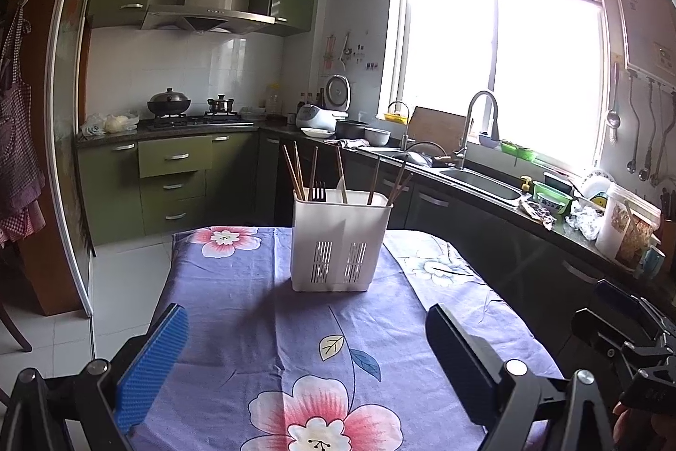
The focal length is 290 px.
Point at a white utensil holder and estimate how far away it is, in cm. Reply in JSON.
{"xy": [336, 244], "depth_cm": 42.6}
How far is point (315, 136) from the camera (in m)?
1.593
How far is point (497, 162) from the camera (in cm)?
122.4
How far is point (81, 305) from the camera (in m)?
1.116
